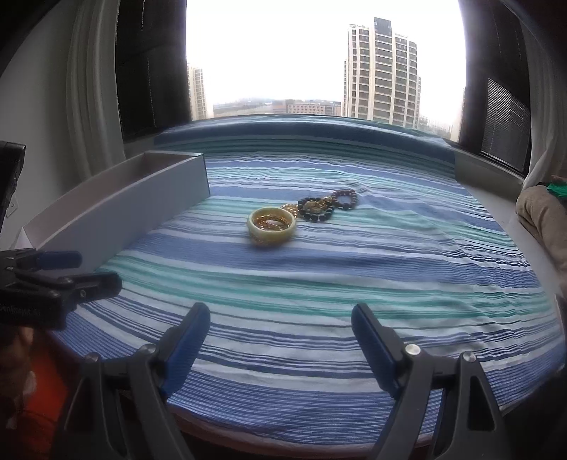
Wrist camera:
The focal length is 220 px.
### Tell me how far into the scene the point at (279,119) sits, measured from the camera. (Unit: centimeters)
approx. 65.3 cm

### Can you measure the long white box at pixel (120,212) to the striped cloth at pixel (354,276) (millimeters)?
approx. 367 mm

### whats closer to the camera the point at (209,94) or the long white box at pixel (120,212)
the long white box at pixel (120,212)

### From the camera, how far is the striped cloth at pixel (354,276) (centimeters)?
approx. 25.5 cm

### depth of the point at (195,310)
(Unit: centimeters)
approx. 9.8 cm

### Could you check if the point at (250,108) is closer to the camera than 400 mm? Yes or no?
no

